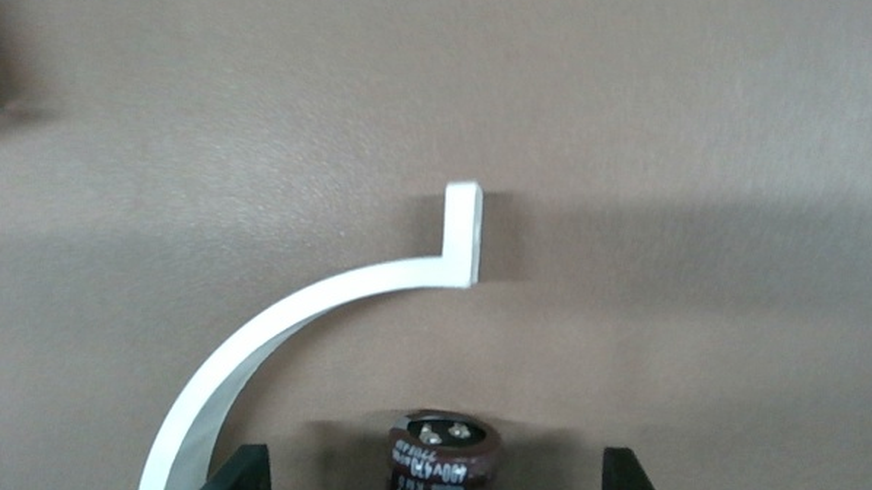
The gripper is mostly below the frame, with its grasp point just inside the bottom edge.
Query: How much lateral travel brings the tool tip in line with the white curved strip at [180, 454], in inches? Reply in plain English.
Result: Centering the tool tip on the white curved strip at [180, 454] calls for a sideways translation of 2.6 inches left.
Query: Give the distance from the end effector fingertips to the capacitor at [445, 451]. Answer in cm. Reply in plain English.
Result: Straight-line range from the fingertips to the capacitor at [445, 451]: 3.1 centimetres.
